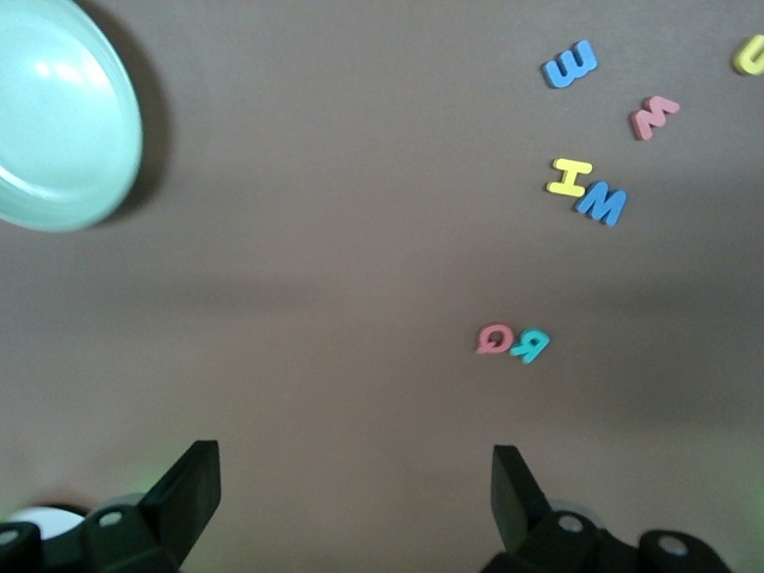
If the mint green plate at (69, 116) were pushed to the right in the image, would it end up nearer the photo's centre?
Answer: yes
Would cropping away the left half of the photo leave the part of the mint green plate at (69, 116) in it?
Answer: no
